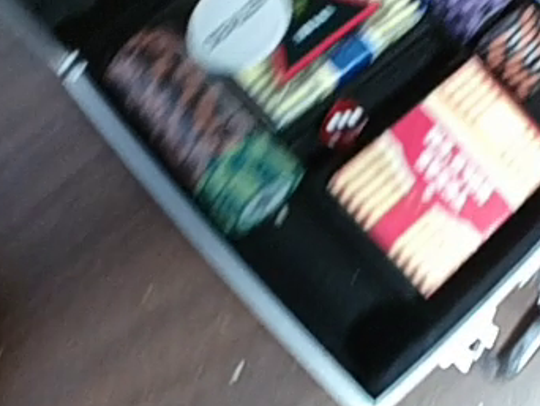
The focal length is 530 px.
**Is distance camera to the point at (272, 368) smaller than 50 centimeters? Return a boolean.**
true

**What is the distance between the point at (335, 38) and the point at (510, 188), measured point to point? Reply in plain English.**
Looks like 10.3 centimeters.

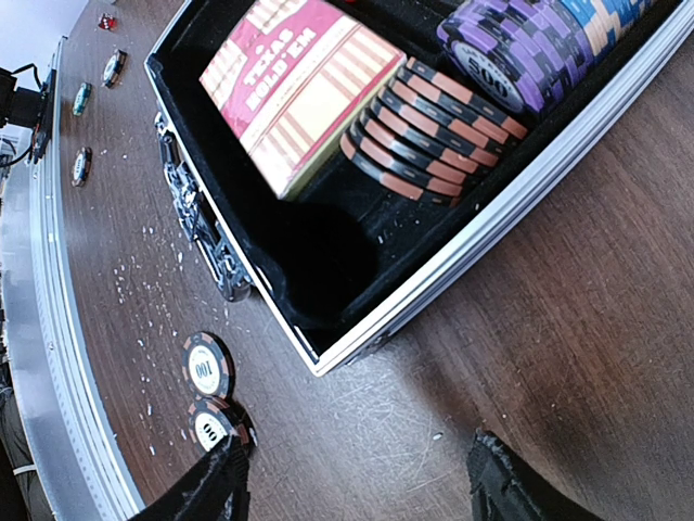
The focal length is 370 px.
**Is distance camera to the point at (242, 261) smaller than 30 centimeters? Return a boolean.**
true

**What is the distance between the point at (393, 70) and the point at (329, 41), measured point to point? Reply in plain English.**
Looks like 3.1 centimeters.

